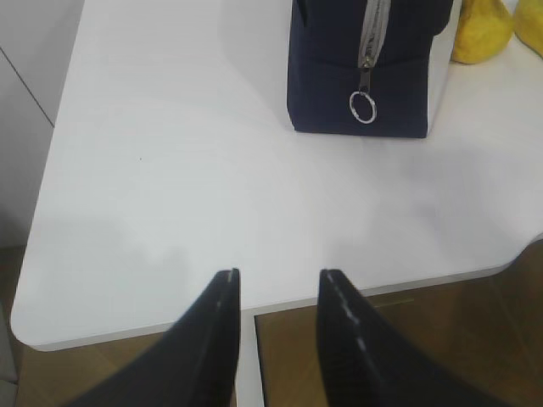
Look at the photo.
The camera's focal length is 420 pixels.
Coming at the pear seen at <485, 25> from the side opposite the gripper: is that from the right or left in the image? right
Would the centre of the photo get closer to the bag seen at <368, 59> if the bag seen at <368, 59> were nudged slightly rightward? no
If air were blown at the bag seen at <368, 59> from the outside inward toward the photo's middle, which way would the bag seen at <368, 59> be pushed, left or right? left
